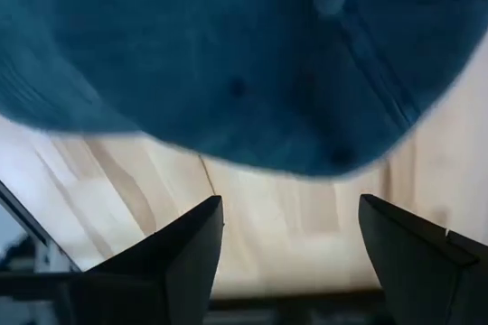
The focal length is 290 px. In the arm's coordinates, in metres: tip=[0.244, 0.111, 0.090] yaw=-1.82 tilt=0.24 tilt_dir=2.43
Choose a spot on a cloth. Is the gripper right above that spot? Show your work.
Cloth: pixel (285, 85)
Spot straight below the gripper: (302, 124)
Offset right in the picture ~ -0.011 m
Offset up in the picture ~ 0.023 m
Picture right, in the arm's axes = (cos(yaw), sin(yaw)) = (cos(-1.82), sin(-1.82)) = (-0.247, -0.969)
Picture up, in the arm's axes = (-sin(yaw), cos(yaw)) = (0.969, -0.247)
Move = offset right * picture right + offset up * picture up = -0.011 * (-0.247, -0.969) + 0.023 * (0.969, -0.247) = (0.025, 0.005) m
New position = tip + move = (0.244, 0.111) + (0.025, 0.005) = (0.269, 0.116) m
Length of the move = sqrt(0.025**2 + 0.005**2) = 0.025 m
Lined up (within 0.02 m)? 0.025 >= 0.02, so no
